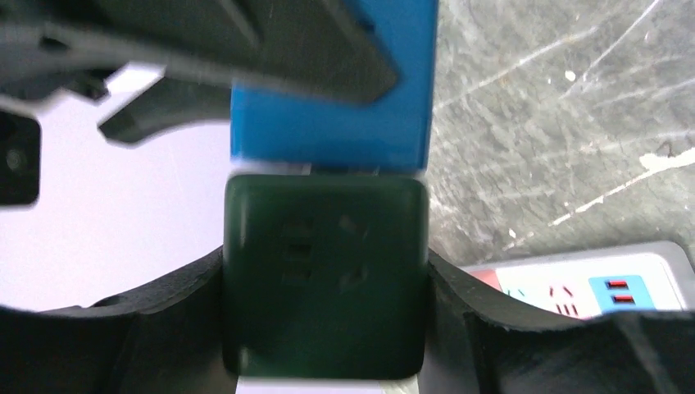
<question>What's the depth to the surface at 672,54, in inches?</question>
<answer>Approximately 8.1 in</answer>
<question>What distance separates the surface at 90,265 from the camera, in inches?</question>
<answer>Approximately 23.2 in</answer>
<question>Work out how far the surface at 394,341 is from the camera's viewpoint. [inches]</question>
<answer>Approximately 3.8 in</answer>
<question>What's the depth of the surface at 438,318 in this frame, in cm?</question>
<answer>Approximately 9.4 cm</answer>
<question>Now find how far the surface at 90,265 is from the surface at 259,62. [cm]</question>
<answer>Approximately 66.0 cm</answer>
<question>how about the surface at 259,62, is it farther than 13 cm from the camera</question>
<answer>No</answer>
